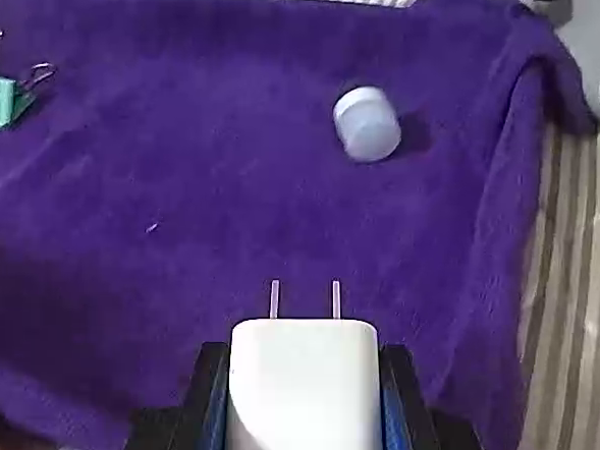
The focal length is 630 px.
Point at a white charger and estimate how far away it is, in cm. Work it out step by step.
Position in the image: (305, 381)
Edge pixels: (229, 392), (380, 394)
Size in pixels = √((380 − 229)² + (394 − 392)²) = 151 px
Physical size ≈ 2.5 cm
Distance from the camera = focal length × physical size / size in pixels = 630 × 2.5 / 151 = 10.4 cm
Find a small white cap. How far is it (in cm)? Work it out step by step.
Position in the image: (368, 123)
Edge pixels: (355, 89), (379, 160)
Size in pixels = √((379 − 355)² + (160 − 89)²) = 75 px
Physical size ≈ 2.9 cm
Distance from the camera = focal length × physical size / size in pixels = 630 × 2.9 / 75 = 24.4 cm
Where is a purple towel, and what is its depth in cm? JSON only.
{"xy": [62, 262], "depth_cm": 24.1}
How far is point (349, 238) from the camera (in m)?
0.23
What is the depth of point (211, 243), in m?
0.24
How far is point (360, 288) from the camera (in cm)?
21.5
